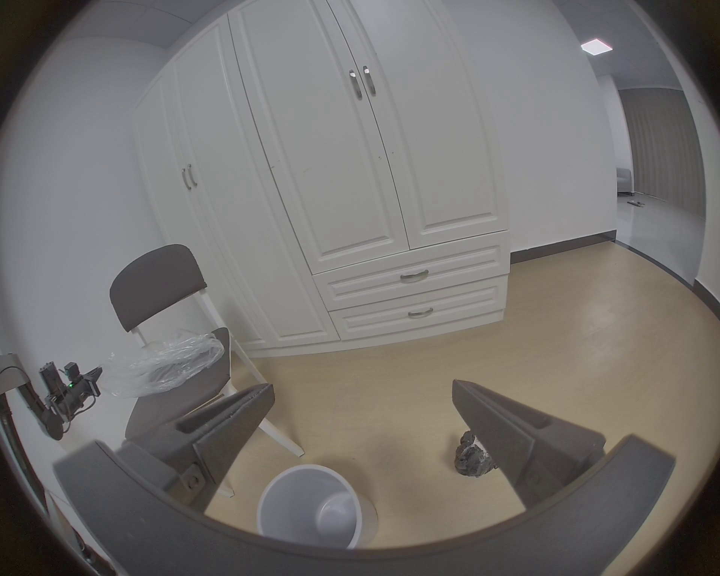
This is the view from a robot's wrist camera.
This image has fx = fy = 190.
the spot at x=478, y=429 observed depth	2.6 in
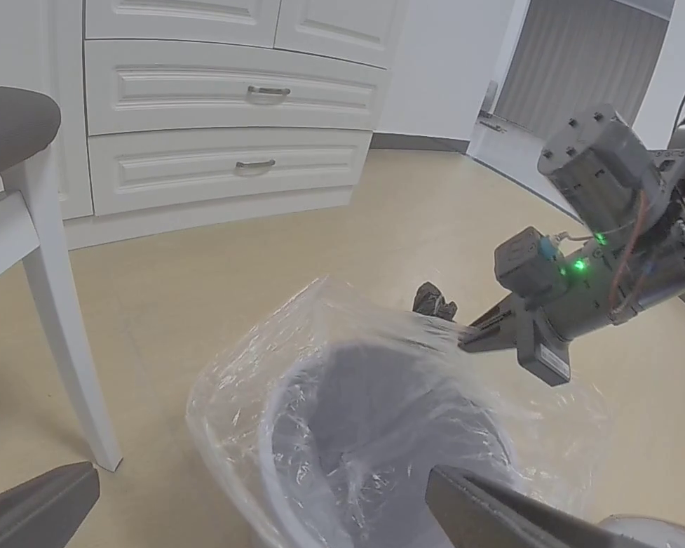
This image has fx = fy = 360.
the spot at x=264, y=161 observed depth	34.9 in
